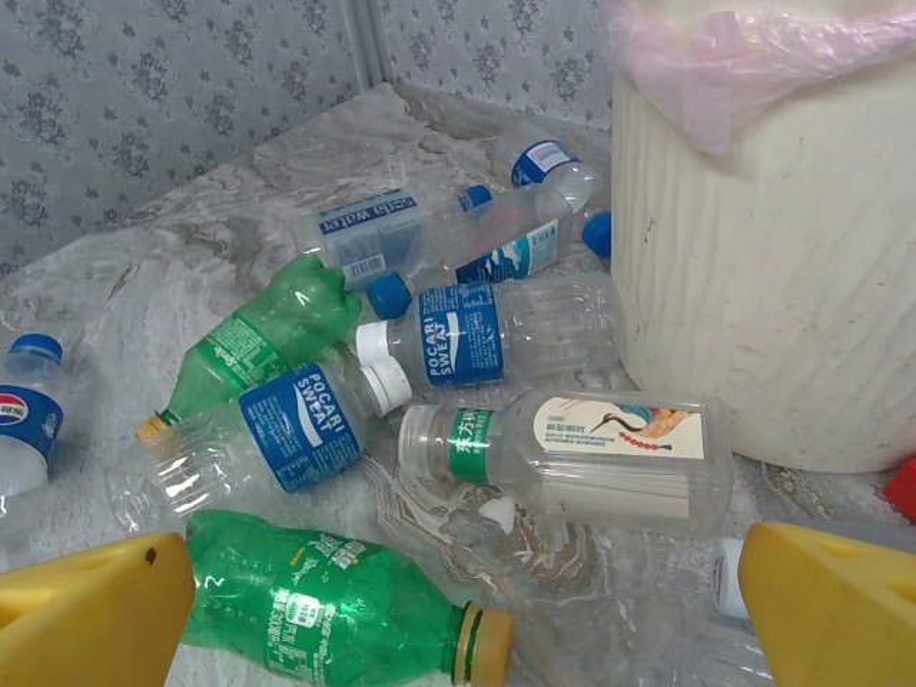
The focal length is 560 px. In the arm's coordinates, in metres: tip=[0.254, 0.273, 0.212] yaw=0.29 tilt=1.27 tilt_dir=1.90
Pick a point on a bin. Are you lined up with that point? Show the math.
Bin: at (773, 271)
Going straight down, the gripper lands: below the image
Error right in the image ≈ 0.119 m
Error up in the image ≈ 0.137 m
Image right, in the arm's axes = (cos(yaw), sin(yaw)) = (cos(0.29), sin(0.29)) = (0.958, 0.286)
Image up, in the arm's axes = (-sin(yaw), cos(yaw)) = (-0.286, 0.958)
Move = error right · image right + error up · image up = 0.119 · (0.958, 0.286) + 0.137 · (-0.286, 0.958) = (0.075, 0.165) m
Target = tip + move = (0.254, 0.273) + (0.075, 0.165) = (0.329, 0.438) m
Length of the move = √(0.075² + 0.165²) = 0.181 m
Lined up (within 0.02 m)? 0.181 ≥ 0.02, so no
